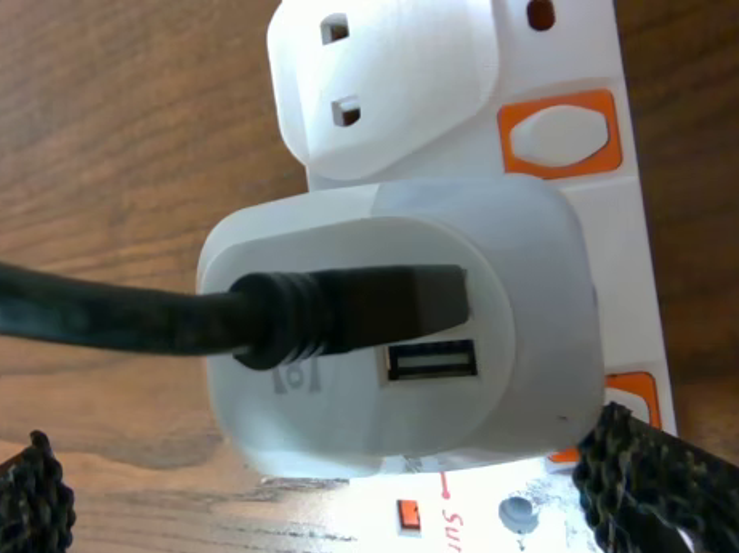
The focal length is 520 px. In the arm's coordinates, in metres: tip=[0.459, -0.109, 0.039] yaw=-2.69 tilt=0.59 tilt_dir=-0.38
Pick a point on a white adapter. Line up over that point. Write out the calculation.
White adapter: at (475, 395)
Spot straight below the gripper: (303, 477)
Gap right in the picture ≈ 0.031 m
Gap up in the picture ≈ 0.020 m
Picture right, in the arm's axes = (cos(yaw), sin(yaw)) = (cos(-2.69), sin(-2.69)) = (-0.900, -0.436)
Picture up, in the arm's axes = (-sin(yaw), cos(yaw)) = (0.436, -0.900)
Move = gap right × picture right + gap up × picture up = 0.031 × (-0.900, -0.436) + 0.020 × (0.436, -0.900) = (-0.019, -0.032) m
New position = tip + move = (0.459, -0.109) + (-0.019, -0.032) = (0.440, -0.141) m
Distance to move = √((-0.019)² + (-0.032)²) = 0.037 m
Already lined up (within 0.02 m)? 0.037 ≥ 0.02, so no
